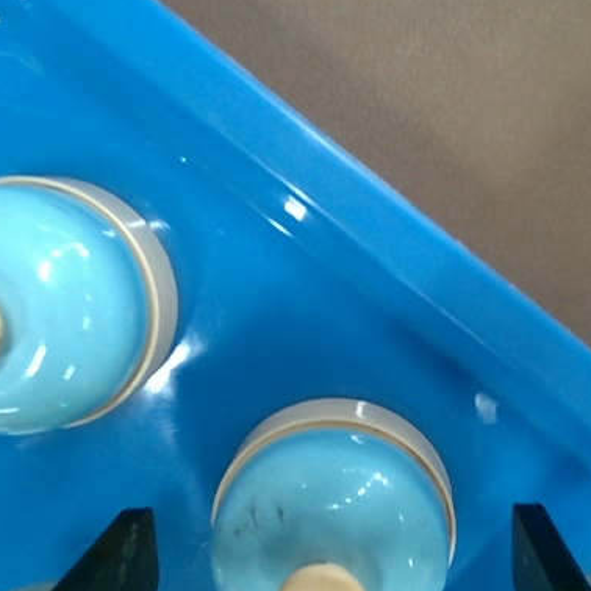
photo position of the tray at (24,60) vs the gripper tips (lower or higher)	Higher.
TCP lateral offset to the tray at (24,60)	78 millimeters to the left.
